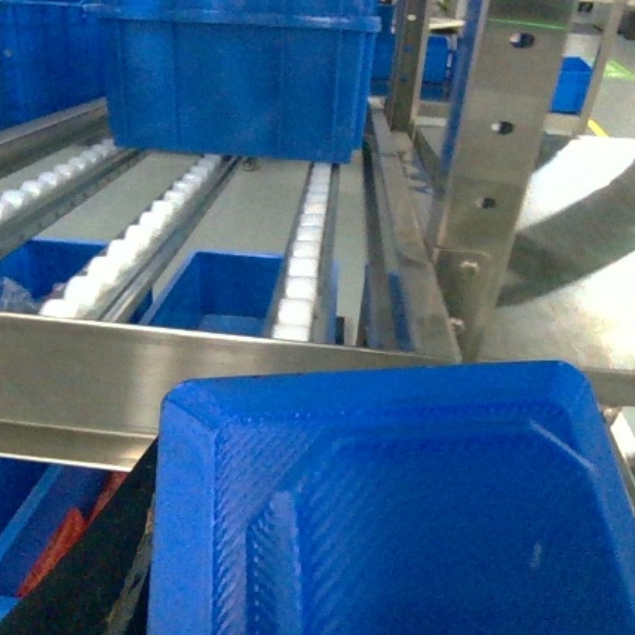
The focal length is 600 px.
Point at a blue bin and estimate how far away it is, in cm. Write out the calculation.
Pixel: (417, 500)
Edges: (156, 499), (626, 499)
Size in pixels = 626 − 156 = 470 px
True size ≈ 4.9 cm
Distance = focal length × true size ÷ size in pixels = 600 × 4.9 ÷ 470 = 6.3 cm
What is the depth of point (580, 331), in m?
0.540
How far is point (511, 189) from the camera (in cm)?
38.2
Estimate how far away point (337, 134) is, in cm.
73.5
